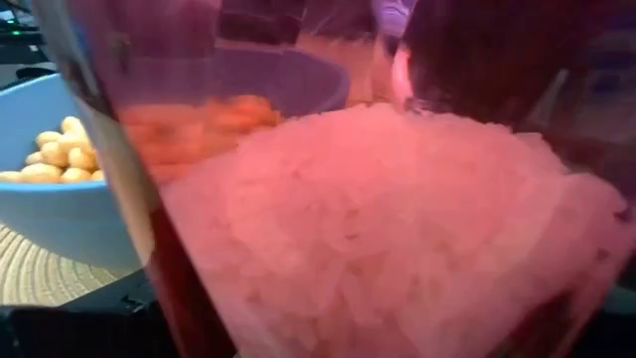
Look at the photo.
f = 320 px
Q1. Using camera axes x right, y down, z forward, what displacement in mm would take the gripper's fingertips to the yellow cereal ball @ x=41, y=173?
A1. (-123, -22, 22)

